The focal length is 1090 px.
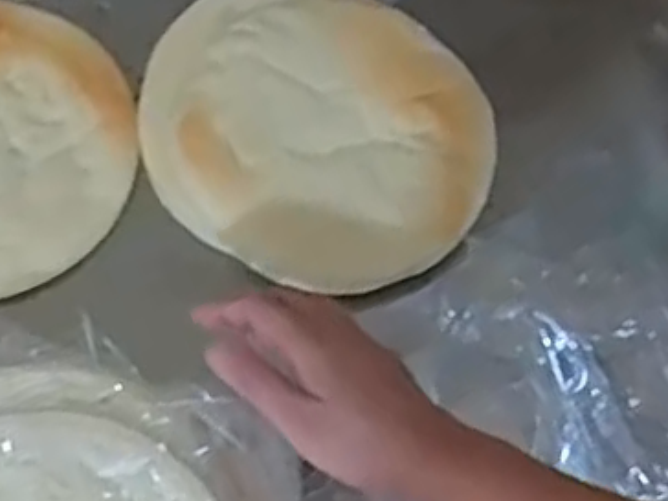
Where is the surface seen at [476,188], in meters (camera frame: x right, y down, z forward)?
(0.089, -0.039, 0.686)

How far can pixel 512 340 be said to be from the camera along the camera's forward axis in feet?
1.937

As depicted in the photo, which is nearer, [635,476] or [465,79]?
[635,476]

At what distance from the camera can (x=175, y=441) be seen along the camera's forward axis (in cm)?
53.6

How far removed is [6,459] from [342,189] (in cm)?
26.2

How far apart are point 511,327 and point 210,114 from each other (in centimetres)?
23.4

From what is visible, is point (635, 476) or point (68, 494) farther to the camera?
point (635, 476)

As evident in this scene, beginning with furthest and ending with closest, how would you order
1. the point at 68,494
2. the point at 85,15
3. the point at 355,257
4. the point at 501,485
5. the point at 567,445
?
the point at 85,15 → the point at 355,257 → the point at 567,445 → the point at 68,494 → the point at 501,485

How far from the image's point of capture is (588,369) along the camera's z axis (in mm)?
617

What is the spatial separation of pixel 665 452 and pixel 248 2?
1.264 ft

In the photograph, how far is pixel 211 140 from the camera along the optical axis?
67.8 centimetres

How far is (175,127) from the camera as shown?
68.6 centimetres

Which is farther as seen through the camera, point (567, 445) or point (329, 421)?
point (567, 445)

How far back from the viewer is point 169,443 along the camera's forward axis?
0.535 m

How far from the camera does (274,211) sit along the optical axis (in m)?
0.669

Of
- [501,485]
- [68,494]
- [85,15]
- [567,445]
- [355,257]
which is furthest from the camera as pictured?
[85,15]

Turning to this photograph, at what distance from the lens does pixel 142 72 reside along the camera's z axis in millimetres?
723

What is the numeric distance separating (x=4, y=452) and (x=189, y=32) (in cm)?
31.4

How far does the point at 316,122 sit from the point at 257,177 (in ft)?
0.172

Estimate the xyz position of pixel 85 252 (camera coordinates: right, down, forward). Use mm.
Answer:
(-154, 1, 671)

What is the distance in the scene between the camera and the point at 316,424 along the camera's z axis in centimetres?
47.5

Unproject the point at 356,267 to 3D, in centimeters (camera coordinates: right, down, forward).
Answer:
(1.4, 1.0, 67.4)

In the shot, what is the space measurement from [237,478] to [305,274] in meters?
0.153
